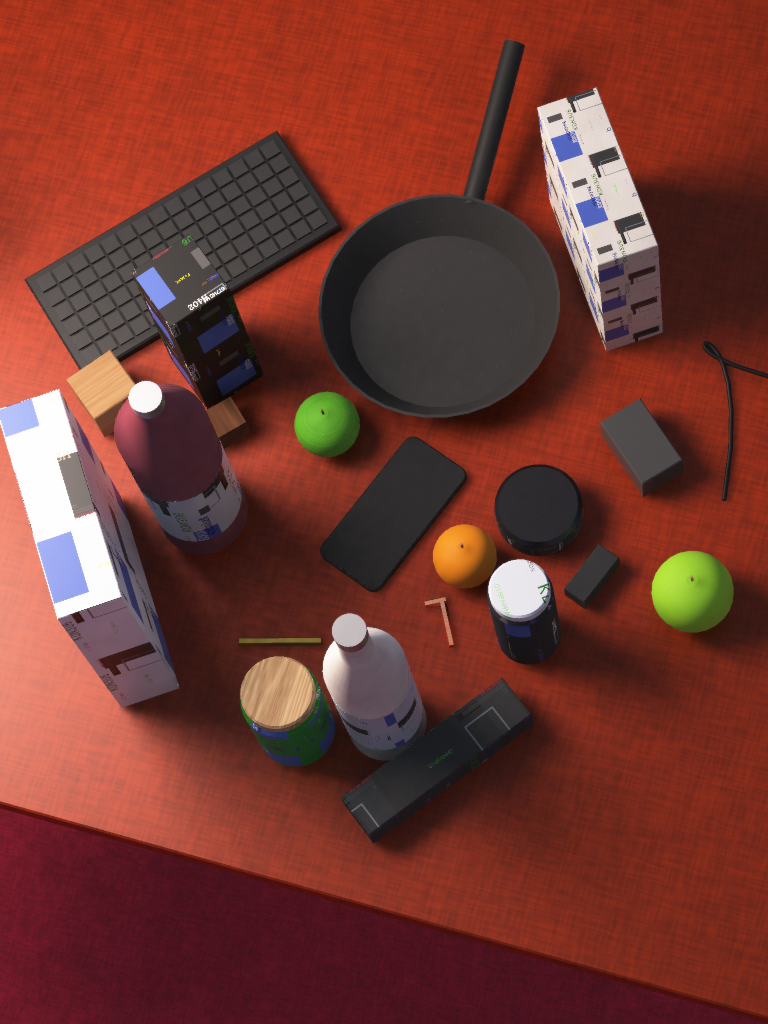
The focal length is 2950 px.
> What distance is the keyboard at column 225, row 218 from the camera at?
about 3.00 m
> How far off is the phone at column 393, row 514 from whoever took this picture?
about 2.88 m
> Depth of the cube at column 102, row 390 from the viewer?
about 2.91 m
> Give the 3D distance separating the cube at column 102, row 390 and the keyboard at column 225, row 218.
about 0.23 m
